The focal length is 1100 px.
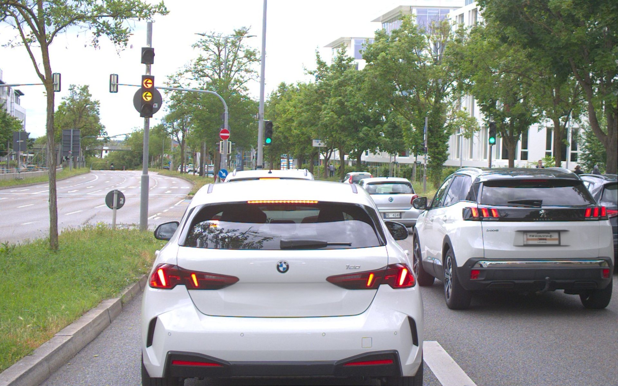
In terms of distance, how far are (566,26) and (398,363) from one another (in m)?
26.5

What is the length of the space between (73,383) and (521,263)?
4.87m

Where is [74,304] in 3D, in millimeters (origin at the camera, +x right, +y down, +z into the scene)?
(-2266, 1116, 10733)

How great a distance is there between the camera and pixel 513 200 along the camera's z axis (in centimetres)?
1111

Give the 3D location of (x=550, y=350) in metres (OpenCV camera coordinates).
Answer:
(2.15, 1.41, 9.73)

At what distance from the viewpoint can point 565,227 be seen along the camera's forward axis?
35.9ft

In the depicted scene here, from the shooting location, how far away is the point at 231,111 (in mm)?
64972

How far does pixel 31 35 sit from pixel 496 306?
8.21m

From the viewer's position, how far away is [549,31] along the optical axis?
31.9 m

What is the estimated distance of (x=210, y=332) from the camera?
6489 millimetres

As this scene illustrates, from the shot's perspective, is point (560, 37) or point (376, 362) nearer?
point (376, 362)

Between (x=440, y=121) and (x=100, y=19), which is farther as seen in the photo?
(x=440, y=121)

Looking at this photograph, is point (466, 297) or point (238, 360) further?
point (466, 297)

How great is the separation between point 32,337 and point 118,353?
3.39 feet

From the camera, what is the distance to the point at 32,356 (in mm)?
8193

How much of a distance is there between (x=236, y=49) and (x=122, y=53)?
65457 millimetres

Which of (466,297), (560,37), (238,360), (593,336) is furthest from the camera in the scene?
(560,37)

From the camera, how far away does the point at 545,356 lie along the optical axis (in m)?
9.40

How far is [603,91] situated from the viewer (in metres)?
33.4

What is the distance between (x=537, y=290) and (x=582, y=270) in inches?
19.0

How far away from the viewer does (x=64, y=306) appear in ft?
34.3

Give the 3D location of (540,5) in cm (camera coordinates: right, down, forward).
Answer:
(672, -525, 3175)

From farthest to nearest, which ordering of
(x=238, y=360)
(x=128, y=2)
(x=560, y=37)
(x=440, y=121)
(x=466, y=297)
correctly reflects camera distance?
(x=440, y=121)
(x=560, y=37)
(x=128, y=2)
(x=466, y=297)
(x=238, y=360)
